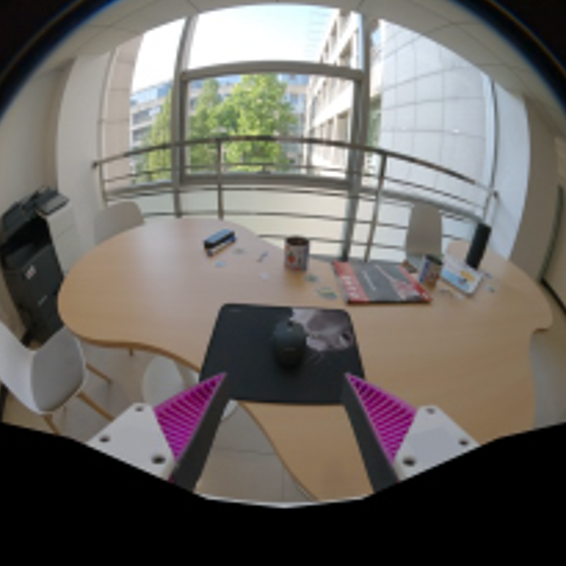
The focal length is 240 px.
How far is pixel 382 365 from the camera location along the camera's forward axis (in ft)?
1.405

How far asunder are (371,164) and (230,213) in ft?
4.116

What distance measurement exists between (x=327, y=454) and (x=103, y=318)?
58.3cm

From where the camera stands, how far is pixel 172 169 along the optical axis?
176.0cm

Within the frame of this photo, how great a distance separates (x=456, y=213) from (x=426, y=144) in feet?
2.504

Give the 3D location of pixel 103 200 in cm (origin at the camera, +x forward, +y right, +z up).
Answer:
(181.8, -181.6, 85.3)

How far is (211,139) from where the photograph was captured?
1.598 meters

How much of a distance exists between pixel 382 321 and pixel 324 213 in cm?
160.4

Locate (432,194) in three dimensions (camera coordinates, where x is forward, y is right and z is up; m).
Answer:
(1.832, 1.389, 0.837)

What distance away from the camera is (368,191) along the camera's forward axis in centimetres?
184.5

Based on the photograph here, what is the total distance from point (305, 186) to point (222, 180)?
0.689 m

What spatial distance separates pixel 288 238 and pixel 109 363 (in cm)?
137.5

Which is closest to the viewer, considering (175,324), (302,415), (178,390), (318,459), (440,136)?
(318,459)

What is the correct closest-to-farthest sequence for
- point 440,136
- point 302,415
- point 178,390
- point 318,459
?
point 318,459 → point 302,415 → point 178,390 → point 440,136

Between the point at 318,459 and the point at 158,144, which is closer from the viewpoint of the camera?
the point at 318,459

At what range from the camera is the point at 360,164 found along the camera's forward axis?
1714mm

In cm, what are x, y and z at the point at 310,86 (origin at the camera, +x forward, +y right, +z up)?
(140.5, 21.1, 154.1)

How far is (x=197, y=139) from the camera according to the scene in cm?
160.3

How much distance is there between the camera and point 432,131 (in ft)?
5.101

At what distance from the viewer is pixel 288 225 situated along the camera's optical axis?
2047 millimetres

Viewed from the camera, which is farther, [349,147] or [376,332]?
[349,147]

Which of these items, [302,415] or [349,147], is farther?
[349,147]

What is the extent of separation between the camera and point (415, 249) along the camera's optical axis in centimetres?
154.5
